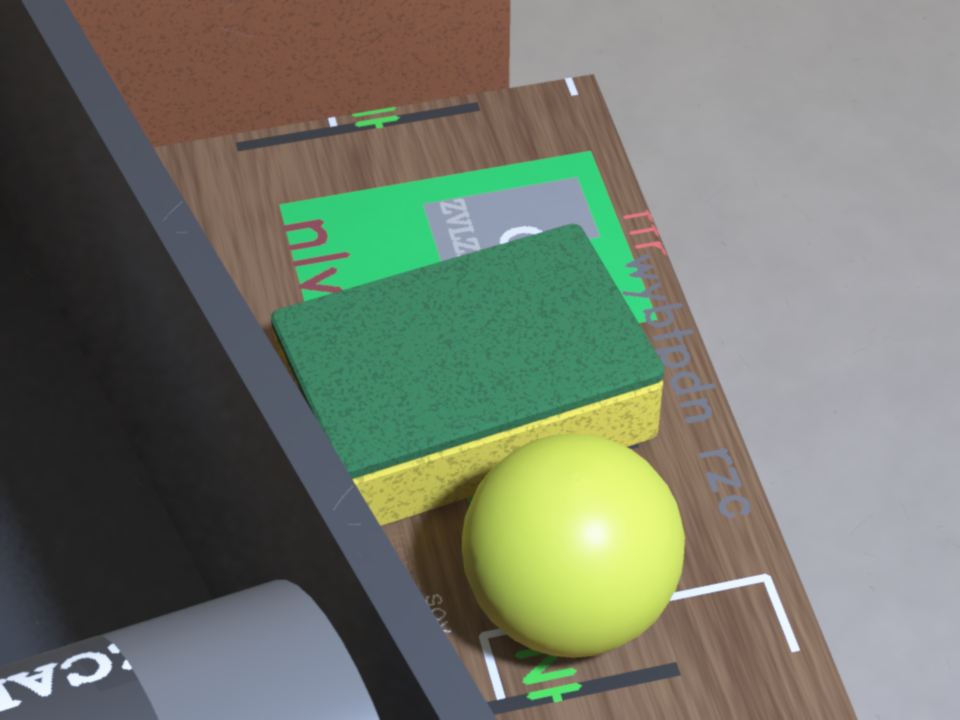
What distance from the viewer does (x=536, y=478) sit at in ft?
2.13

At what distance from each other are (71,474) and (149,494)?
2.7 centimetres

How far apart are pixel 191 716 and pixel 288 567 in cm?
13.8

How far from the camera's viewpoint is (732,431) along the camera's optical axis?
0.74m

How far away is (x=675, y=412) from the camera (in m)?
0.75

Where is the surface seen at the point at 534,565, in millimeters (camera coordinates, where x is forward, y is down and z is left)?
(641, 59, -16)

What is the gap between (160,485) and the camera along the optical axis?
27.90 inches

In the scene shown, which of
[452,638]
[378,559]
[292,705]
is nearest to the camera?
[292,705]

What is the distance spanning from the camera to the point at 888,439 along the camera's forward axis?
179.9cm

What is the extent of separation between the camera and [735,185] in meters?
1.98

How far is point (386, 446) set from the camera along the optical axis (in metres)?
0.69

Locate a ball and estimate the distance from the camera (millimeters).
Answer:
[573, 545], 638 millimeters

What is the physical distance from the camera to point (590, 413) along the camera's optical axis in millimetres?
714

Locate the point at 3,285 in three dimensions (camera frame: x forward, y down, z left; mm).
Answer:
(780, -26, 166)

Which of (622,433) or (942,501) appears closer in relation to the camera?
(622,433)

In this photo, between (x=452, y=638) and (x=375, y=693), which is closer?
(x=375, y=693)

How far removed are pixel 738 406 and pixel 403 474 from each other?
114.6 centimetres

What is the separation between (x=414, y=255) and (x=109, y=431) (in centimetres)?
12.9
